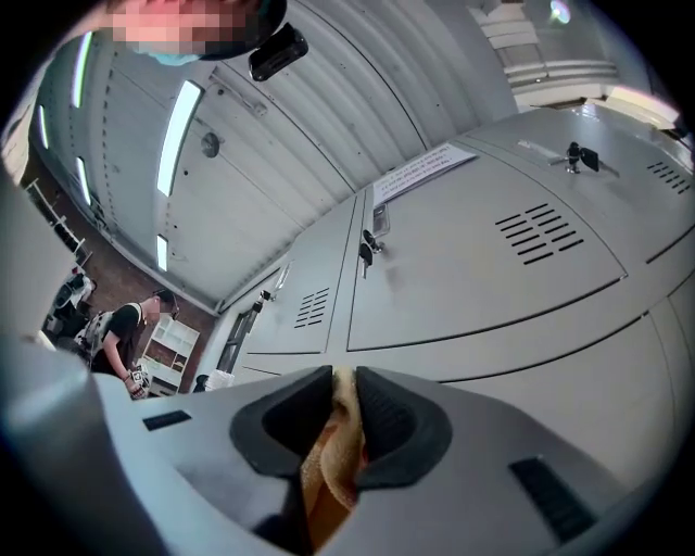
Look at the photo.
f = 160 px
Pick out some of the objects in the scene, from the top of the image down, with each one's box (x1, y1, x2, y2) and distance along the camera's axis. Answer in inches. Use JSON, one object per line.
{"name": "white paper sign", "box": [372, 143, 477, 206], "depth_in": 9.8}
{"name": "grey metal locker", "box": [245, 197, 355, 354], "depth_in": 10.0}

